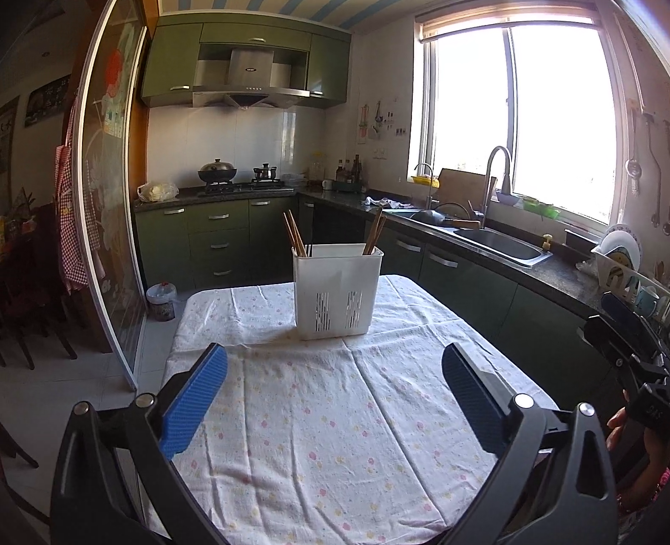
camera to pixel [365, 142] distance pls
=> Roughly 2.02 m.
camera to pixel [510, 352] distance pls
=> Roughly 0.68 m.
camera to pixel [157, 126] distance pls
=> Roughly 1.64 m.
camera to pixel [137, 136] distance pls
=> Roughly 1.40 m.
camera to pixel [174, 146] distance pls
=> Roughly 1.80 m.
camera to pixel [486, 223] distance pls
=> Roughly 1.22 m.
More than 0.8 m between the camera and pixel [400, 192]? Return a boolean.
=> True
